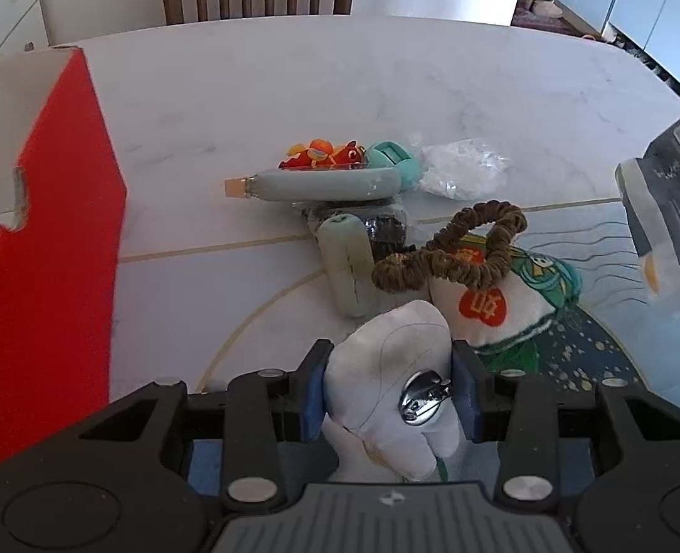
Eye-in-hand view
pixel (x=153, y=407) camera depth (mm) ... 93
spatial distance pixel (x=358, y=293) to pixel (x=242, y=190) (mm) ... 91
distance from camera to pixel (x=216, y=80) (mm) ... 365
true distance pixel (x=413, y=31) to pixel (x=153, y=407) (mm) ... 463
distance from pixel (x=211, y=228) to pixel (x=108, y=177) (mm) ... 69
